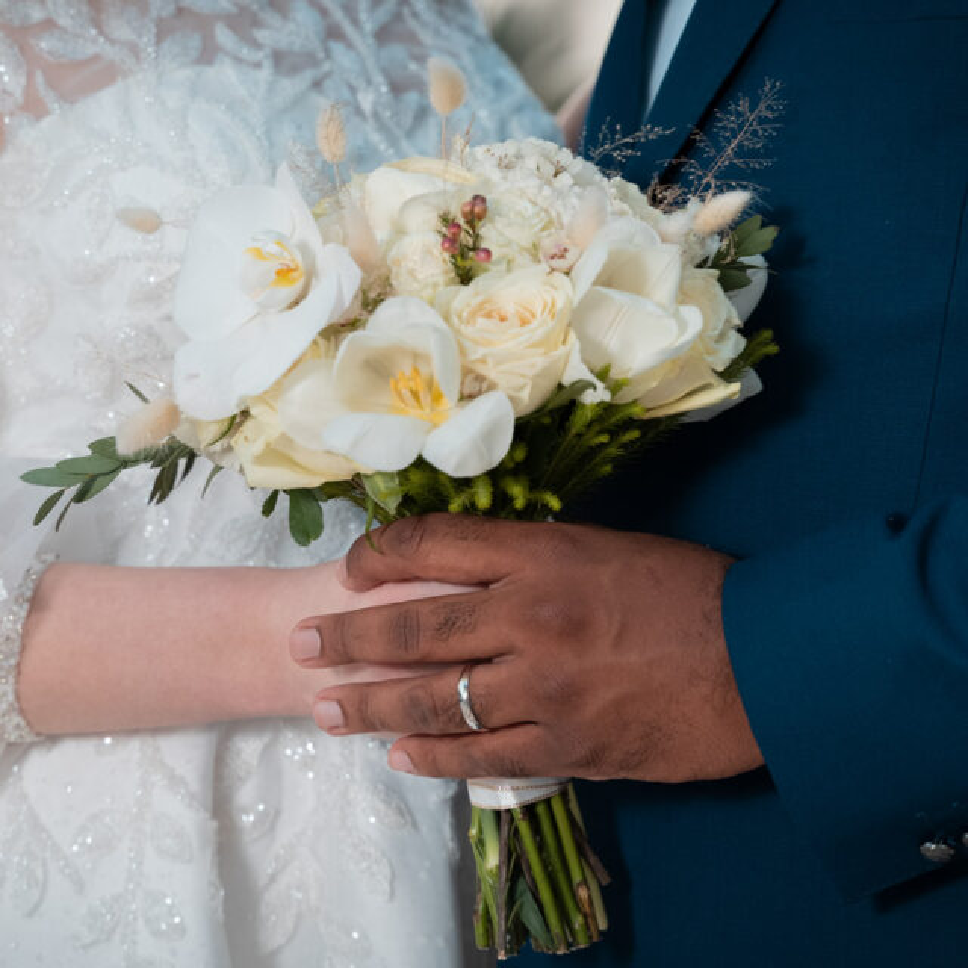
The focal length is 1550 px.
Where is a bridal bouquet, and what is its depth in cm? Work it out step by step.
Pixel: (448, 387)
Endpoints: (442, 109), (539, 944)
Size in the image = sqrt((539 - 442)^2 + (944 - 109)^2) = 841 px
Real size ≈ 26.6 cm
Distance = focal length * real size / size in the image = 1550 * 26.6 / 841 = 49.0 cm
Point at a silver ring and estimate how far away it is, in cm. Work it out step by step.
Pixel: (466, 699)
Endpoints: (465, 666), (475, 731)
Size in the image = sqrt((475 - 465)^2 + (731 - 666)^2) = 66 px
Real size ≈ 2.2 cm
Distance = focal length * real size / size in the image = 1550 * 2.2 / 66 = 51.7 cm
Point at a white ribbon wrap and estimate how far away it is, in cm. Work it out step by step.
Pixel: (511, 791)
Endpoints: (468, 794), (567, 784)
Size in the image = sqrt((567 - 468)^2 + (794 - 784)^2) = 100 px
Real size ≈ 3.5 cm
Distance = focal length * real size / size in the image = 1550 * 3.5 / 100 = 54.2 cm
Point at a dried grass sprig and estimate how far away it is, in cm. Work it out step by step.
Pixel: (445, 93)
Endpoints: (443, 58), (445, 158)
Size in the image = sqrt((445 - 443)^2 + (158 - 58)^2) = 100 px
Real size ≈ 3.2 cm
Distance = focal length * real size / size in the image = 1550 * 3.2 / 100 = 49.6 cm
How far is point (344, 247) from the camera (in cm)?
48.3
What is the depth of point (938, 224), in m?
0.531
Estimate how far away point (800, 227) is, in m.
0.557
